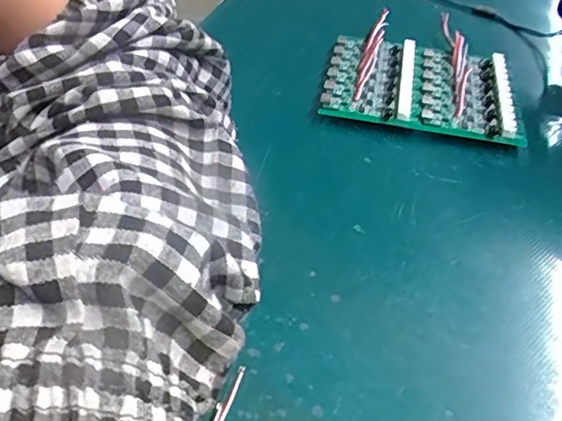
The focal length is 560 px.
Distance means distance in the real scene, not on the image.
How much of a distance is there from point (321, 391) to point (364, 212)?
10.4 centimetres

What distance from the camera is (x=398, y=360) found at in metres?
0.231

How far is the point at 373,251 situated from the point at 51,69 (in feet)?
0.542

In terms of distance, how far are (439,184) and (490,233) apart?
0.133ft

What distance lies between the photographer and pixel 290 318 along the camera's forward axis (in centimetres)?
24.2

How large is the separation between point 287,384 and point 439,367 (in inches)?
2.49

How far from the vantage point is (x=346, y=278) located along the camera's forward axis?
26.0 cm

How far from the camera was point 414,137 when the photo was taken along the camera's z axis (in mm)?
340

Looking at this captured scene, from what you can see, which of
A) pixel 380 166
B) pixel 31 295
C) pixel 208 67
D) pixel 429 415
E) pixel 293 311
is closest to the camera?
pixel 31 295

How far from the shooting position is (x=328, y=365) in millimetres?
227

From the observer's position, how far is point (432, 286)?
25.9 cm

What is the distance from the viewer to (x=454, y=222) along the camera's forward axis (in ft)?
0.950

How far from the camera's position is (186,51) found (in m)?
0.261

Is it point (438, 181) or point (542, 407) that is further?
point (438, 181)

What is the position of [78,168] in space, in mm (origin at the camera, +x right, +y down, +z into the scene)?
(-65, -13, 179)

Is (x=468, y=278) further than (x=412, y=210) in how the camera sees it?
No

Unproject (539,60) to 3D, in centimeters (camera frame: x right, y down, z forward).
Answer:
(19.8, -11.5, 42.6)

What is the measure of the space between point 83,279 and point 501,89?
315 millimetres

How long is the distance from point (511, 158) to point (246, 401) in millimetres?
213

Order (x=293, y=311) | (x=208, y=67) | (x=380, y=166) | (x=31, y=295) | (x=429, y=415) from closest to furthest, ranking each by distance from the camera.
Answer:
(x=31, y=295) → (x=429, y=415) → (x=293, y=311) → (x=208, y=67) → (x=380, y=166)

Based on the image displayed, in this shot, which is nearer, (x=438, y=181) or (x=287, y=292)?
(x=287, y=292)

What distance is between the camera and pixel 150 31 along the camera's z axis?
0.779ft

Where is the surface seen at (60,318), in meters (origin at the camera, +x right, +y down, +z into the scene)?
(-0.052, 0.025, 0.131)
